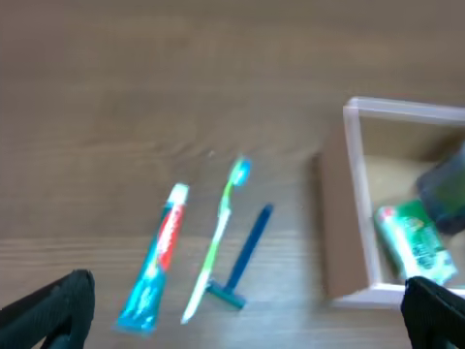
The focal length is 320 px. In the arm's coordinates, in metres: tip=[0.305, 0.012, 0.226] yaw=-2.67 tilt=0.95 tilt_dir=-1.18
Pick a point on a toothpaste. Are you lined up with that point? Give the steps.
Toothpaste: pixel (158, 256)
Spot straight below the gripper: (222, 325)
Error right in the image ≈ -0.067 m
Error up in the image ≈ 0.060 m
Image right, in the arm's axes = (cos(yaw), sin(yaw)) = (cos(-2.67), sin(-2.67)) = (-0.891, -0.454)
Image up, in the arm's axes = (-sin(yaw), cos(yaw)) = (0.454, -0.891)
Move = error right · image right + error up · image up = -0.067 · (-0.891, -0.454) + 0.060 · (0.454, -0.891) = (0.087, -0.023) m
New position = tip + move = (0.305, 0.012) + (0.087, -0.023) = (0.392, -0.011) m
Distance to move = √(0.087² + (-0.023)²) = 0.090 m
Lined up (within 0.02 m)? 0.090 ≥ 0.02, so no
